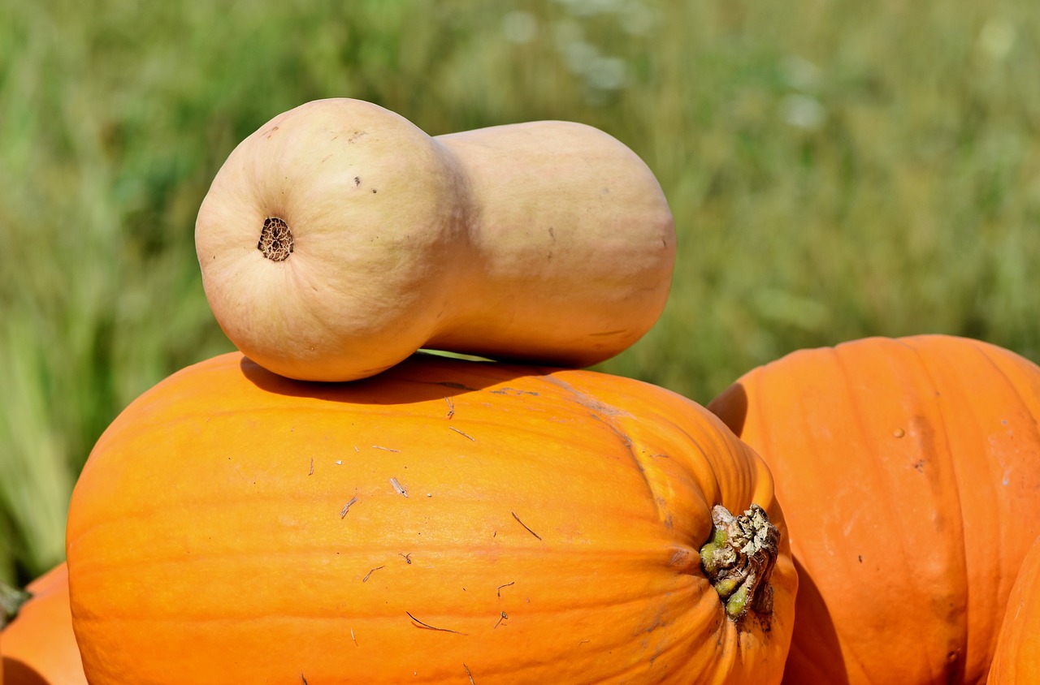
Determine the physical width of the pumpkin stem at <742, 559>.
A) 2.3 inches B) 1.2 inches C) 4.4 inches
Answer: B
